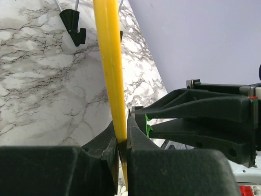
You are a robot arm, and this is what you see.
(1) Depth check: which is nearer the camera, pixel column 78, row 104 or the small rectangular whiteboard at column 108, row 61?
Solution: The small rectangular whiteboard at column 108, row 61, it seems.
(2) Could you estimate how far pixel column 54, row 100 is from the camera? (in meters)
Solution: Depth: 0.257 meters.
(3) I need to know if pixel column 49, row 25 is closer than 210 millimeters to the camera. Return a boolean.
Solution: false
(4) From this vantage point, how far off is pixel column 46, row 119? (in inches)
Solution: Pixel column 46, row 119 sits about 9.3 inches away.
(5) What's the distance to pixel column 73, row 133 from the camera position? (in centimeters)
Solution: Its depth is about 26.5 centimeters.
